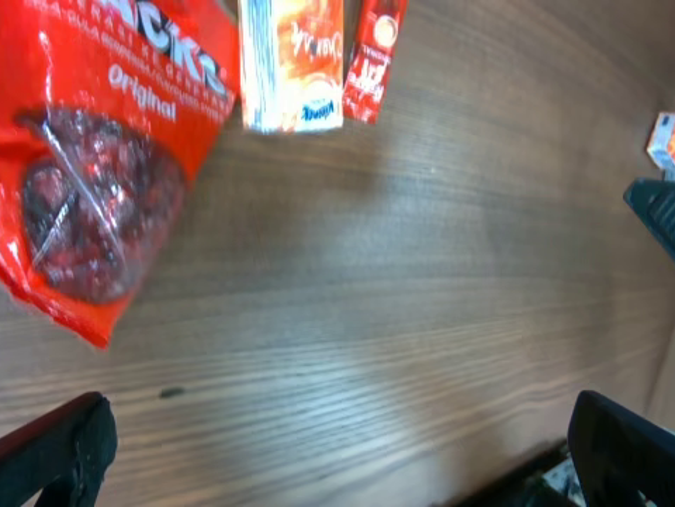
How much reach is still needed along the approach axis to get level with the packet at column 108, row 83? Answer in a sentence. In the gripper's forward direction, the gap from the tips to the packet at column 108, row 83 measures 9.4 cm.
Is the packet at column 108, row 83 to the gripper's left or to its right? Answer in a sentence. With the gripper as reference, the packet at column 108, row 83 sits to the left.
Check the wrist cam and decide if the hand goes up or down to aim at the packet at column 108, row 83. Answer in a sentence. To aim directly at the packet at column 108, row 83, the end effector must shift, in its own camera frame, up.
